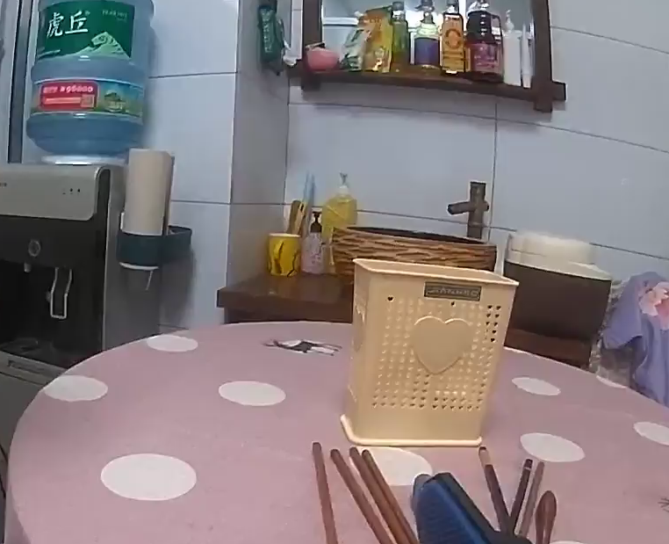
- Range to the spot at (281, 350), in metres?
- 0.718 m
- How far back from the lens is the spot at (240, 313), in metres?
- 1.165 m
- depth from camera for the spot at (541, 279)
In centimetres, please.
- 97.0 cm
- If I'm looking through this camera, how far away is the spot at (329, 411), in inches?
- 20.6 in
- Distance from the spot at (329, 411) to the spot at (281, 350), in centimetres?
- 20.9 cm
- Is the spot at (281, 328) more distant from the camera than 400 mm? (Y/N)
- Y
